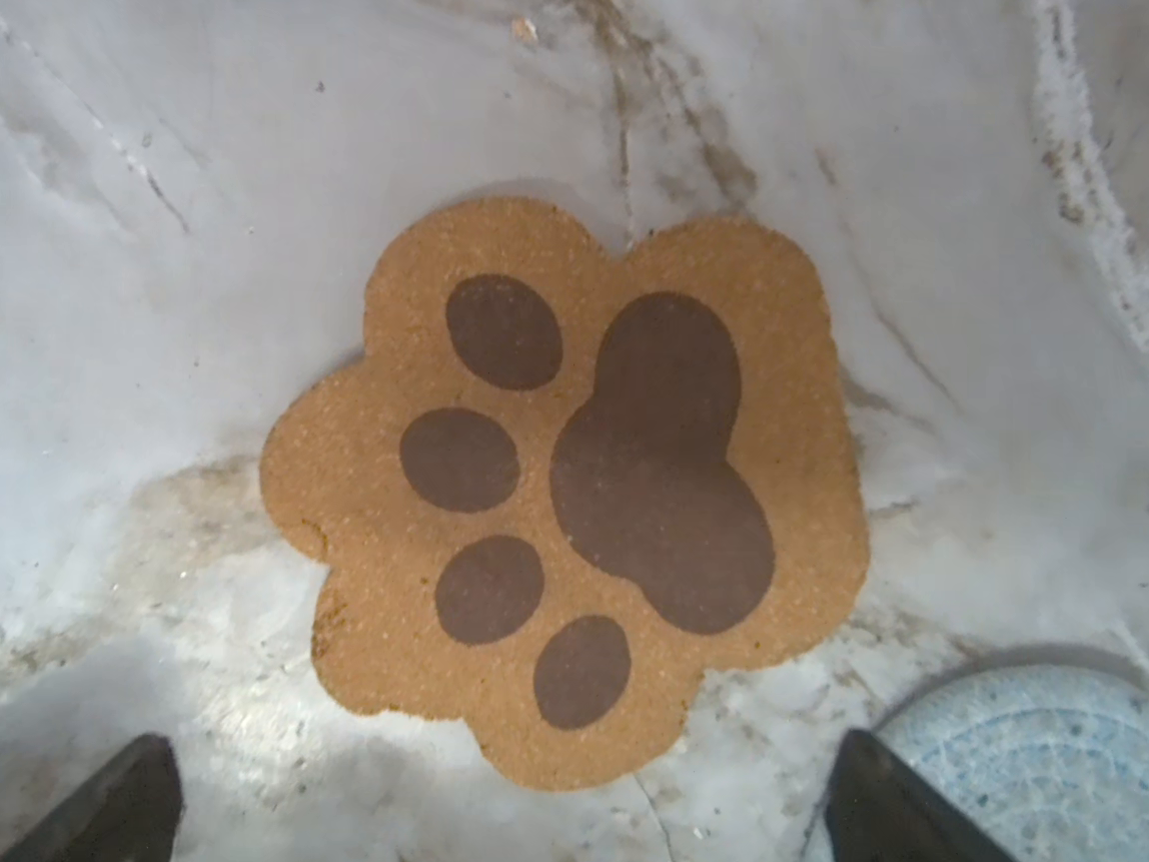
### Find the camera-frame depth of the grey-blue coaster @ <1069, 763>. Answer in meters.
0.152

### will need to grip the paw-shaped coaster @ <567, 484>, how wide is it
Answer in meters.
0.117

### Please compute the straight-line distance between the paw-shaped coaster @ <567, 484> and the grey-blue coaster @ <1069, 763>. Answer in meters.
0.130

